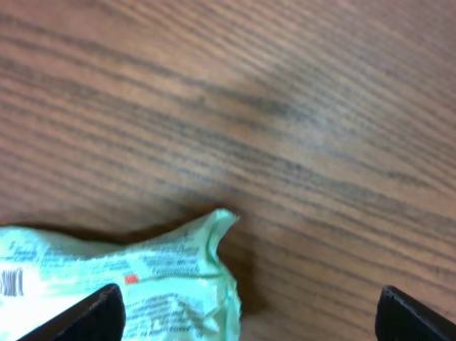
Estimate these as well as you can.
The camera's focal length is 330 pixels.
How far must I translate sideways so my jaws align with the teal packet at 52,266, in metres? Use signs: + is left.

0.090

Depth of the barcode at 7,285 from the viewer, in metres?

0.154

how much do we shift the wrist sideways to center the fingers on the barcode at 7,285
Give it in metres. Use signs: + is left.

0.113

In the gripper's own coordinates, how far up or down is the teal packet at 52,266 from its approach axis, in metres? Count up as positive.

-0.027

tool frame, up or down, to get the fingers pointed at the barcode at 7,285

down

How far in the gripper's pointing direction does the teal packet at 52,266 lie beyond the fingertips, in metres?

0.049

